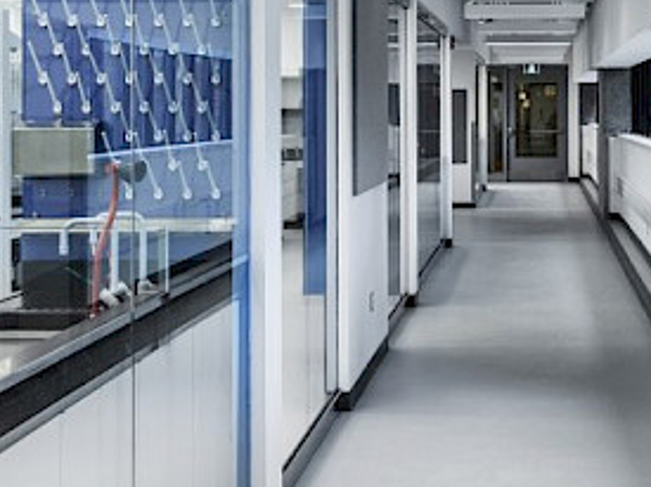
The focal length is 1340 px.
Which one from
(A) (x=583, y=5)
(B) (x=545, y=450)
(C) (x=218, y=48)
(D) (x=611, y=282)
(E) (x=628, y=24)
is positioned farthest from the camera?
(A) (x=583, y=5)

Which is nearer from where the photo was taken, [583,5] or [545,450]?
[545,450]

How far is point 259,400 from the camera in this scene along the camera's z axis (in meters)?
5.32

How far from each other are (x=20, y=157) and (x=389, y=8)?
23.2ft

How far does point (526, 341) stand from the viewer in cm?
1004

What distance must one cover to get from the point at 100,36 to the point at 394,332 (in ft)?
23.7

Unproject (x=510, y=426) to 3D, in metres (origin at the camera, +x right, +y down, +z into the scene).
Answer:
(0.98, 0.97, 7.40)

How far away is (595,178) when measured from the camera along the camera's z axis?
2356 centimetres

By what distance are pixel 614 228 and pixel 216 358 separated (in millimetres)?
13968

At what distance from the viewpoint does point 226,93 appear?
4.71 m

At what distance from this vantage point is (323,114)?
22.7 feet

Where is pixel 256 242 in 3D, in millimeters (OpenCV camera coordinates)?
(-271, -9, 5247)

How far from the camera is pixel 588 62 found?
19.7 meters

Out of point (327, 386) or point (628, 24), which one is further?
point (628, 24)

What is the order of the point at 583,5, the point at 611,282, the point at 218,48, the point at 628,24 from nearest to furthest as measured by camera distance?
the point at 218,48 → the point at 628,24 → the point at 611,282 → the point at 583,5

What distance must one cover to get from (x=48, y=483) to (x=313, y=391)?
13.0ft

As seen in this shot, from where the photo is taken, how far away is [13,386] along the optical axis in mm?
2837

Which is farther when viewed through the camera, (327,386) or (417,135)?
(417,135)

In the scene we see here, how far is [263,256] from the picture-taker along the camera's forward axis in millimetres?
5337

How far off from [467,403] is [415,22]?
15.1 ft

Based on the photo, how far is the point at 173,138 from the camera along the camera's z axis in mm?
4110

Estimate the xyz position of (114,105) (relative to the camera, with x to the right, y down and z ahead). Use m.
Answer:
(-0.57, -0.37, 3.58)

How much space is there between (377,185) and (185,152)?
16.1 feet
